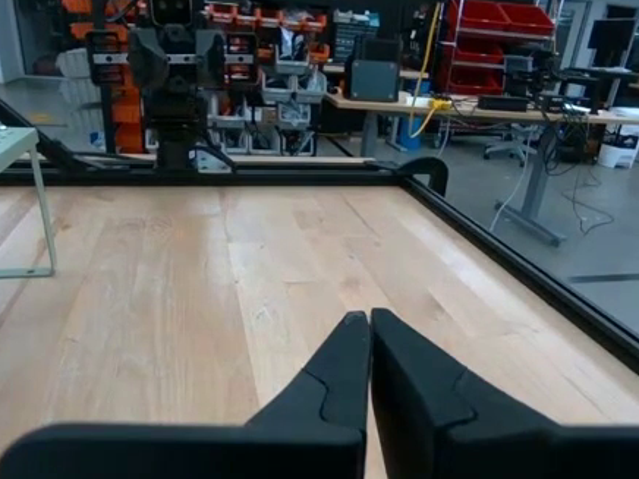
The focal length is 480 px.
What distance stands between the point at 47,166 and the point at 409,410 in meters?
0.780

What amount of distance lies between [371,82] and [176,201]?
2107 mm

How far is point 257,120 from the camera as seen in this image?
8.295 feet

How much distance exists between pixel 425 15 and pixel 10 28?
3.819 metres

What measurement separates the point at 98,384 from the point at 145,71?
33.1 cm

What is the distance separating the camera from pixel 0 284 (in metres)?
0.432

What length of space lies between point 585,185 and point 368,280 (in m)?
4.334

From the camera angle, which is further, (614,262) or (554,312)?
(614,262)

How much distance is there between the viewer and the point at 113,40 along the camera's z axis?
20.43 inches

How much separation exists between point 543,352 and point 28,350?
0.409m

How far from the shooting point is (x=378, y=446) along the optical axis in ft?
0.981

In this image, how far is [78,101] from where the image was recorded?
261.4 cm

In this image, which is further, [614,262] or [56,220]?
[614,262]

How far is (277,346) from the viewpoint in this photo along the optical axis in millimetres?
378

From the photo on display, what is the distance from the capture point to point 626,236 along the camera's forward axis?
122.93 inches

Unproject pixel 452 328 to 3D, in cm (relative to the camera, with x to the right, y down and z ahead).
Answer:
(11.7, 7.9, 41.9)

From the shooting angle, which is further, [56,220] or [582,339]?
[56,220]

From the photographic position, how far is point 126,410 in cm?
30.4

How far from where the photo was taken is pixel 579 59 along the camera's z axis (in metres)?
4.453

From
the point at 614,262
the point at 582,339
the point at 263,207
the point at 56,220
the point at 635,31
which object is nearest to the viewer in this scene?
the point at 582,339

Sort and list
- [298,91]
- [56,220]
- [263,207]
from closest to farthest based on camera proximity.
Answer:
[56,220], [263,207], [298,91]

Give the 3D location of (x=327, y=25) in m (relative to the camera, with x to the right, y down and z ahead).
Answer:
(0.041, -1.110, 2.473)

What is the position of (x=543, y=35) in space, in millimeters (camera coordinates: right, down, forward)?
(1727, -1575, 3672)
